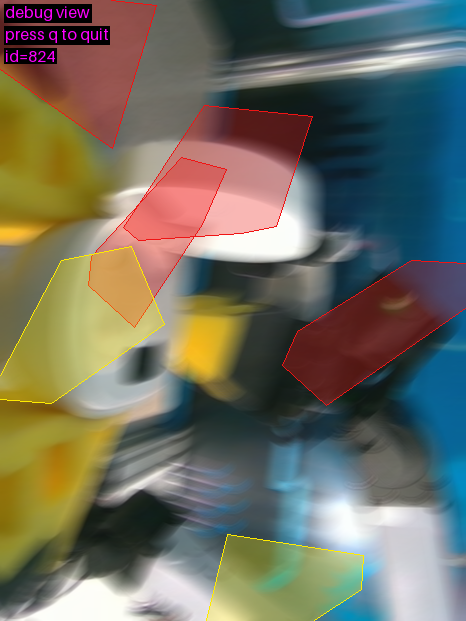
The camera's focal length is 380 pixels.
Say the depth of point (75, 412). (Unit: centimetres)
7.0
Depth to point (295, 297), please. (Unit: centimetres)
25.7
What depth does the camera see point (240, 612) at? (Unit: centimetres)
34.2
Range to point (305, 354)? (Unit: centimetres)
22.1
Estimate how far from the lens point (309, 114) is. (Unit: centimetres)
72.8
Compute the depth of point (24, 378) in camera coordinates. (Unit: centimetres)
6.9
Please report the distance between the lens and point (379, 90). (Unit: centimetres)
68.5
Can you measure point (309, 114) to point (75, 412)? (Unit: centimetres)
78.9
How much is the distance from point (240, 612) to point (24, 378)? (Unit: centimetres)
38.2
